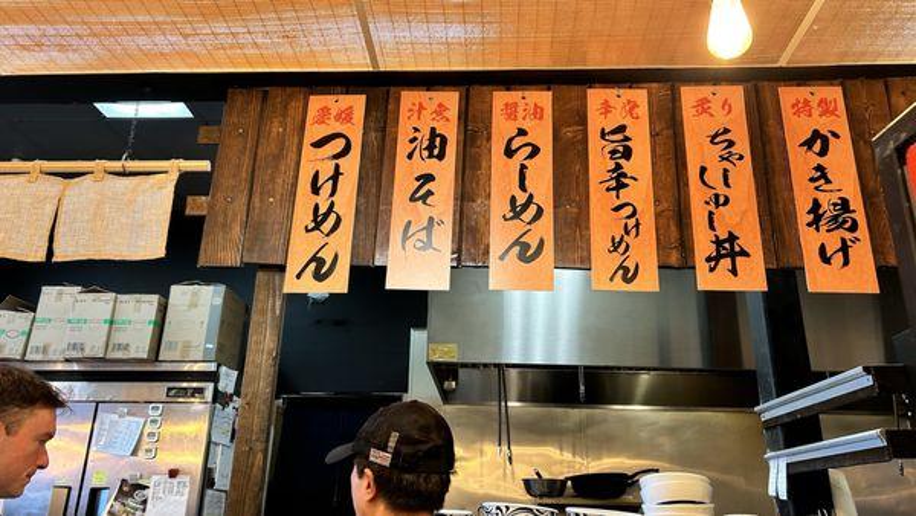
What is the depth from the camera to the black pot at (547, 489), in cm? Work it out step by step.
Opposite edges: (523, 486), (566, 488)
True size across the view ≈ 32.9 cm
Size in the image = √((566 - 523)² + (488 - 486)²) = 43 px
Focal length ≈ 710 px
Distance from the camera = focal length × true size / size in the image = 710 × 32.9 / 43 = 543.2 cm
